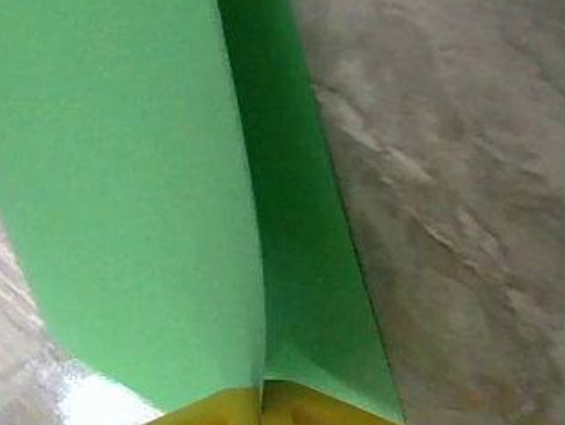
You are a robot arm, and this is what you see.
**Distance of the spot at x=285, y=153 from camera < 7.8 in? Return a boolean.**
True

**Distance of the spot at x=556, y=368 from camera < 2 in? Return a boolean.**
False

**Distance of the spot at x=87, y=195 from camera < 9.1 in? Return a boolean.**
True

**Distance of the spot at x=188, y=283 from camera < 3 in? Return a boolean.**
False

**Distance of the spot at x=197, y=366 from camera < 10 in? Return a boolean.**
True

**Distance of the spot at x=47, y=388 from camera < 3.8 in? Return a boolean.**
False

